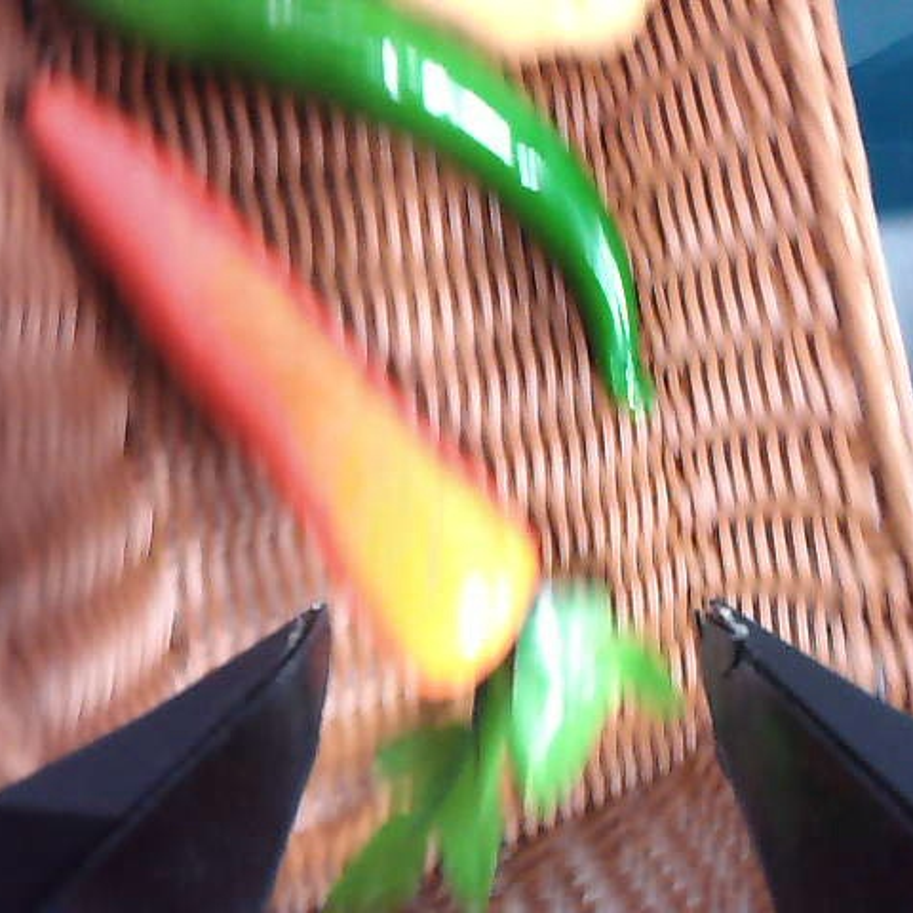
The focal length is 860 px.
(1) Along the gripper's pointing direction, how far is the fingertip plane from the long green vegetable at (x=485, y=134)?
A. 19.4 centimeters
B. 9.4 centimeters
C. 39.8 centimeters
Solution: B. 9.4 centimeters
(2) How far is it from the fingertips to the orange-red carrot at (x=295, y=402)?
A. 26.0 centimeters
B. 3.8 centimeters
C. 13.7 centimeters
D. 7.3 centimeters
Solution: D. 7.3 centimeters
(3) Determine how far the end effector tips are from the woven basket at (x=769, y=440).
A. 16.9 centimeters
B. 6.8 centimeters
C. 10.8 centimeters
Solution: C. 10.8 centimeters
(4) Which way is the long green vegetable at (x=485, y=134) from the fingertips, left or right, and how far?
Solution: left 0.7 centimeters
(5) In the gripper frame, how far must I translate up or down so I'm aligned with the long green vegetable at (x=485, y=134)?
A. up 7.2 centimeters
B. down 7.2 centimeters
Solution: A. up 7.2 centimeters
